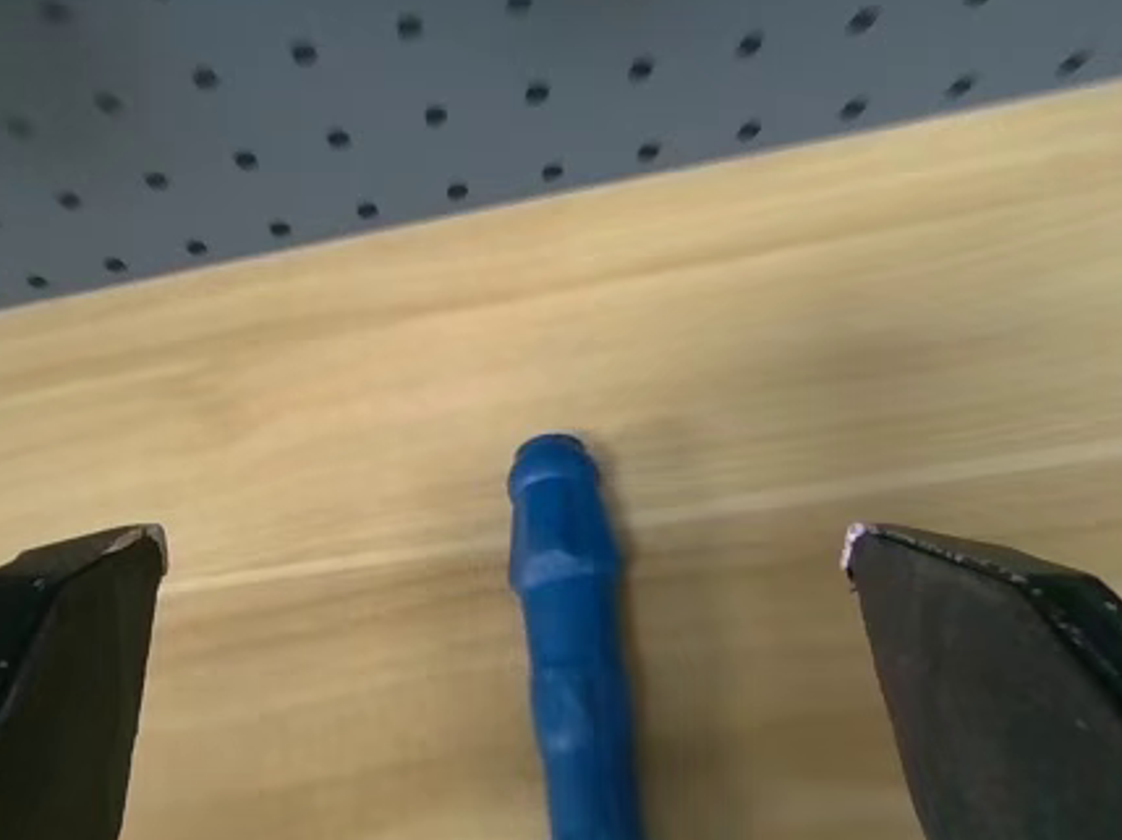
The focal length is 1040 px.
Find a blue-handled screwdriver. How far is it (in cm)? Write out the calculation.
Pixel: (563, 556)
Edges: (537, 735), (631, 724)
Apparent size = √((631 - 537)² + (735 - 724)²) = 95 px
Real size ≈ 1.7 cm
Depth = focal length × real size / apparent size = 1040 × 1.7 / 95 = 18.6 cm
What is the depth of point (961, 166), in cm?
23.5
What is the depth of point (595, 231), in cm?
25.3
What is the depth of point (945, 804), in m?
0.087
